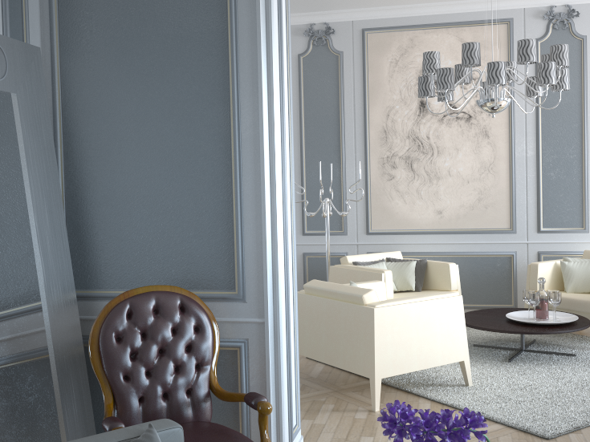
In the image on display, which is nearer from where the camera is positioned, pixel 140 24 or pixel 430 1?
pixel 140 24

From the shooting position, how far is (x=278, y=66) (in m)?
2.86

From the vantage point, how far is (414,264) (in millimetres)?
5772

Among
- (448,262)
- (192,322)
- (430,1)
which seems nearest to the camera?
(192,322)

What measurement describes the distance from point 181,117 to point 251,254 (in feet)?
2.06

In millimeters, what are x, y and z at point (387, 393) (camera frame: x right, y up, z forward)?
(528, -986, 4084)

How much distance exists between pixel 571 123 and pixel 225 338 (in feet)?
14.0

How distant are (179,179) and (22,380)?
0.96 m

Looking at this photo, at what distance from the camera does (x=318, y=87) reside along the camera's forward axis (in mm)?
6434

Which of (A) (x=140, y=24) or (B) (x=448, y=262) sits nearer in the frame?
(A) (x=140, y=24)

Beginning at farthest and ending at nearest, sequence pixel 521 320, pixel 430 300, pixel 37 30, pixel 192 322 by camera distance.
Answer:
1. pixel 521 320
2. pixel 430 300
3. pixel 37 30
4. pixel 192 322

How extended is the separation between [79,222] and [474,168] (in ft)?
13.3

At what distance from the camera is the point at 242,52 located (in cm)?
282

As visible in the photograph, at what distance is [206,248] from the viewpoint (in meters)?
2.90

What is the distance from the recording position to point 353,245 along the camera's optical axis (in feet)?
21.1

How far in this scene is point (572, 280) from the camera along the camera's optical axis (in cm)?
546

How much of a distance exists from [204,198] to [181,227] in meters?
0.15

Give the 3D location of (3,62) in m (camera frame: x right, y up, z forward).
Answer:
(-1.08, 0.59, 2.64)

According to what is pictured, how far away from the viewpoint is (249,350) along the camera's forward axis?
2885 millimetres

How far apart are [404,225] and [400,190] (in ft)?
1.04

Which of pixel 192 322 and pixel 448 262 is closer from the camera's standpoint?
pixel 192 322

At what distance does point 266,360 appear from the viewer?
2860mm

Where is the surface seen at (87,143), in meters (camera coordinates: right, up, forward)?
(-0.87, 0.32, 2.98)
